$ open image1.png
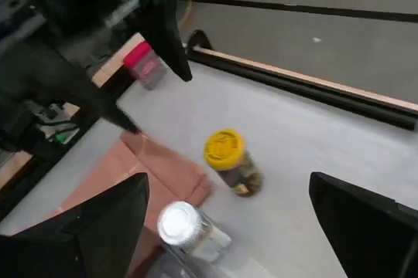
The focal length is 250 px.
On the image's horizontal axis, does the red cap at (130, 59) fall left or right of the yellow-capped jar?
left
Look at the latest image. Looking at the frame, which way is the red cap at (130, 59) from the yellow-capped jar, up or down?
up
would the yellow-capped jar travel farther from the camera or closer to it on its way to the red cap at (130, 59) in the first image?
farther
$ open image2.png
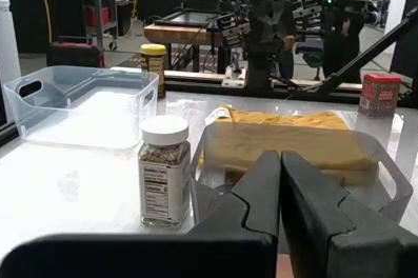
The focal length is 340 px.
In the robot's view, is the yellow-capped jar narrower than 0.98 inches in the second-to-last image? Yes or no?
no
